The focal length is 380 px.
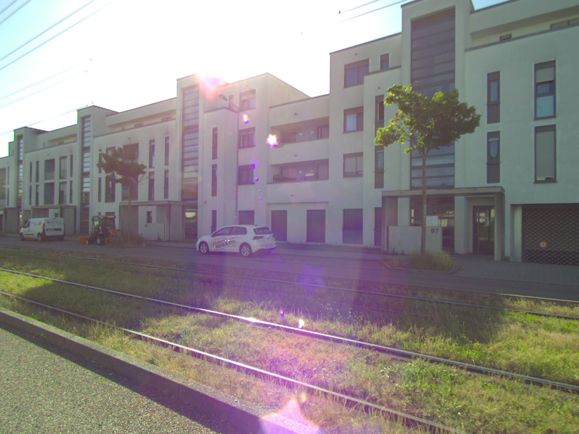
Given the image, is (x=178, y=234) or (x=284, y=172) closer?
(x=178, y=234)

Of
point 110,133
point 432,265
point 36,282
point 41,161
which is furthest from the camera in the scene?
point 41,161

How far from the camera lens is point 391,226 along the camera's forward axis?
58.8ft

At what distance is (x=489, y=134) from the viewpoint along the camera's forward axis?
18847mm

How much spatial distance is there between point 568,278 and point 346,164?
14778 mm

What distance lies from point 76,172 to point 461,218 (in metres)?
37.0

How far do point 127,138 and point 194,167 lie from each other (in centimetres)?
766

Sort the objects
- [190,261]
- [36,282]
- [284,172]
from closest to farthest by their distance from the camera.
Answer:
1. [36,282]
2. [190,261]
3. [284,172]

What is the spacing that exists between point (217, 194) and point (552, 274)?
21.5m

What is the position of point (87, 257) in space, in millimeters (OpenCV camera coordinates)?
(-8105, 1582, 14604)

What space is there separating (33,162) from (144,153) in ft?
71.3

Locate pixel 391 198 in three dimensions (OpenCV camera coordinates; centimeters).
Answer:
(488, -88, 1861)

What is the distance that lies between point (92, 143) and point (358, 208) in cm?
2873

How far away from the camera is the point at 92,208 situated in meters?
37.3

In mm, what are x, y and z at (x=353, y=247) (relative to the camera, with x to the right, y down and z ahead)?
(3292, 1561, 19931)

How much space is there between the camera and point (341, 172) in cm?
2457

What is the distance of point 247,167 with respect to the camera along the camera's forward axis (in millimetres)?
28929

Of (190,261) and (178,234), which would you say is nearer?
(190,261)

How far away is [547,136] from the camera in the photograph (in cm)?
1774

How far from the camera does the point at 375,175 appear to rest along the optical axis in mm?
21930

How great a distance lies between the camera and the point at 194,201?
32193 mm

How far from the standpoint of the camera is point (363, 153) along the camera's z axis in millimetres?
22291

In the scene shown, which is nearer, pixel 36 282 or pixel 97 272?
pixel 36 282
